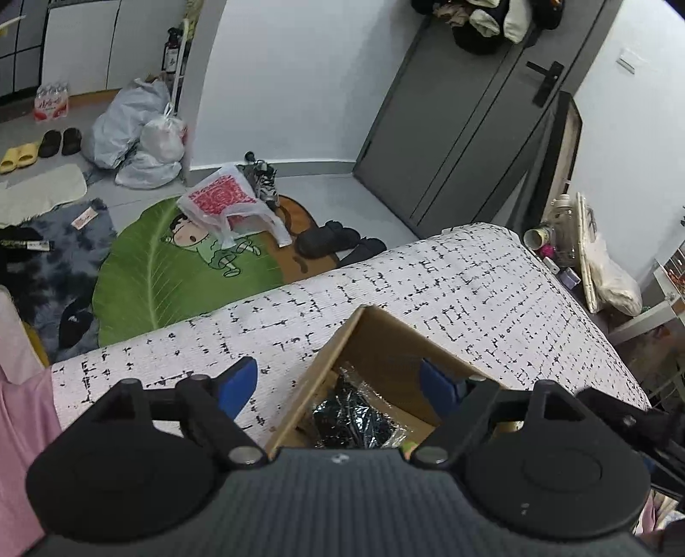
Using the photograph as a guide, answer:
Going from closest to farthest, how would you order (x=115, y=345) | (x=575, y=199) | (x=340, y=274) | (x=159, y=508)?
(x=159, y=508), (x=115, y=345), (x=340, y=274), (x=575, y=199)

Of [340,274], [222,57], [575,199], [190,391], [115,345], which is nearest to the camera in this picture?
[190,391]

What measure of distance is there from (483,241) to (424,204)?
89.2 centimetres

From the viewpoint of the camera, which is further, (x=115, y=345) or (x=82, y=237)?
(x=82, y=237)

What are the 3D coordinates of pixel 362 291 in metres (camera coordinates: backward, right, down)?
(-0.378, 0.027, 0.007)

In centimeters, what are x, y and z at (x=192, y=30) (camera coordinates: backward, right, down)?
(-85.3, -58.3, -101.2)

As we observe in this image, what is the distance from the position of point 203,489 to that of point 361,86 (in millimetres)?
1563

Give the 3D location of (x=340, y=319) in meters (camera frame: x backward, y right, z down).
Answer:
(-0.341, 0.000, 0.036)

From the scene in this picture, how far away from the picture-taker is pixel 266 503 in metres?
0.046

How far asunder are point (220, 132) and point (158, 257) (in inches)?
21.92

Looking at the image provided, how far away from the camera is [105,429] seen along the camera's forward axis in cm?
5.6

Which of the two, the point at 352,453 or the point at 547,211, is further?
the point at 547,211

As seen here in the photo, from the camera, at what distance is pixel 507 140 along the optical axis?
106.3cm

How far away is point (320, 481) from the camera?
53 mm

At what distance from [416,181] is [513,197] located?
48.4cm

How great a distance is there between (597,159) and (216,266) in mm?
1381

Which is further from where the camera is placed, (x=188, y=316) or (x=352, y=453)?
(x=188, y=316)

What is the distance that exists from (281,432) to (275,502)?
116 millimetres

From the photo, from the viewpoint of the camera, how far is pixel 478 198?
1.239 metres

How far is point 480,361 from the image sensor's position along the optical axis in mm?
381

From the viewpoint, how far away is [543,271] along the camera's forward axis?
2.078 ft

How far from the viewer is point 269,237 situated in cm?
106.6

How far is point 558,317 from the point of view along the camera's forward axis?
0.539 meters
